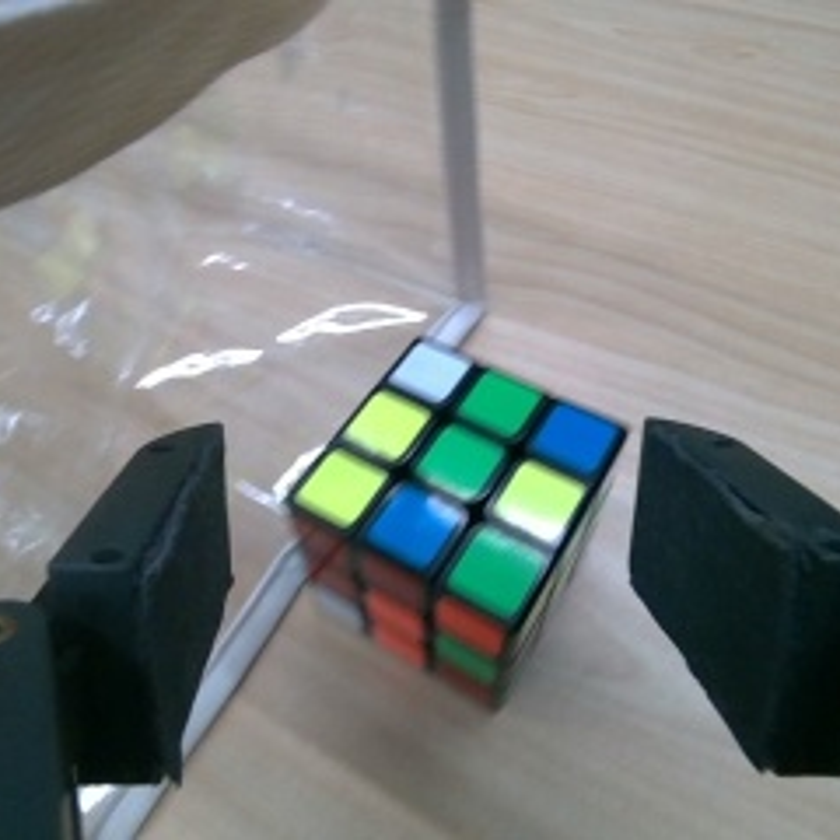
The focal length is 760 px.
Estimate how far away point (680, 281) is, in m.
0.273
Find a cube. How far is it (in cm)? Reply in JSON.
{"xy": [446, 498], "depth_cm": 16.0}
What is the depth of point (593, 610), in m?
0.203
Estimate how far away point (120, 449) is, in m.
0.246
